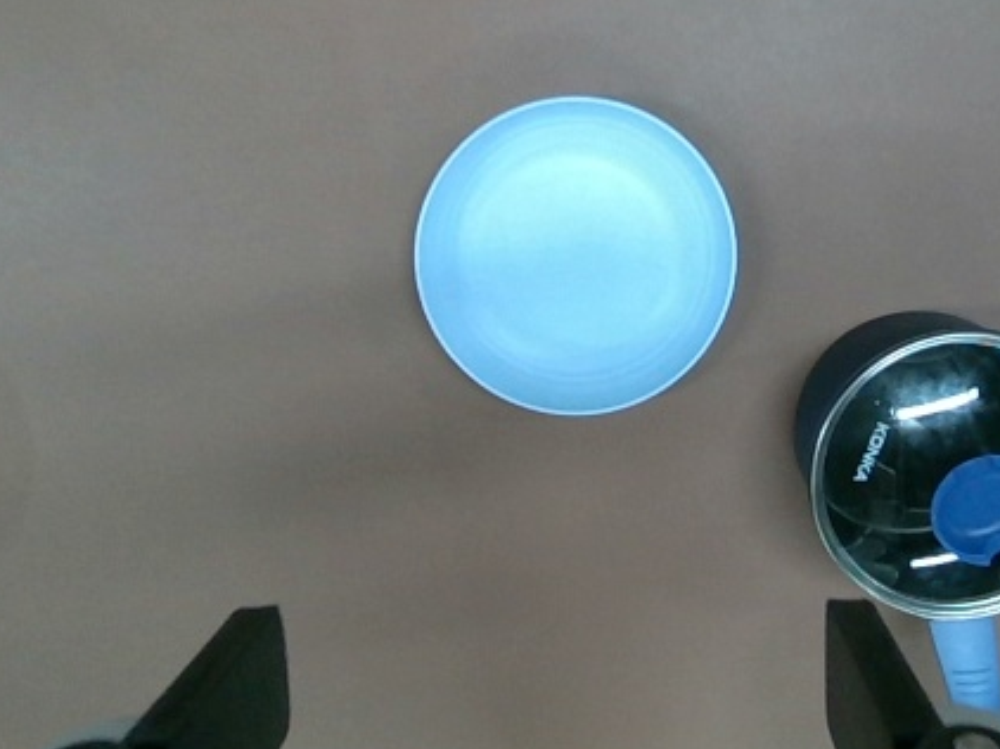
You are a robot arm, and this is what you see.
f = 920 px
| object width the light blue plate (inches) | 7.8 |
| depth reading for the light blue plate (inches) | 23.1 |
